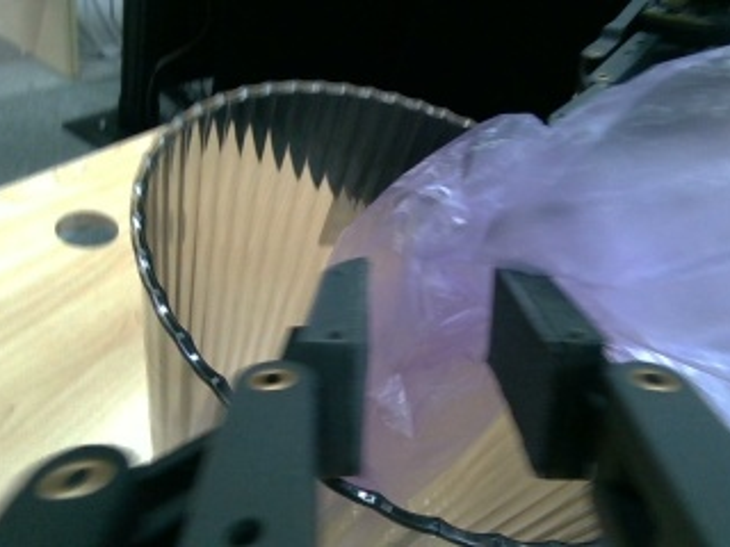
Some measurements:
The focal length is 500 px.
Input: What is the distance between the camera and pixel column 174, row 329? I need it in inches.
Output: About 4.0 in.
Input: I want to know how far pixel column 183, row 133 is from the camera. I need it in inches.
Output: About 6.6 in.
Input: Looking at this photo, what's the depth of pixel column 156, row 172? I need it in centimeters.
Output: About 15.1 cm.
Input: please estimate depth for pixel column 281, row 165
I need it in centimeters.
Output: About 22.8 cm.
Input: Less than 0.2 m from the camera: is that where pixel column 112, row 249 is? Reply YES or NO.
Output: NO.
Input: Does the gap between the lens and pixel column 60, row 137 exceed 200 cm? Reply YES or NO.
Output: NO.
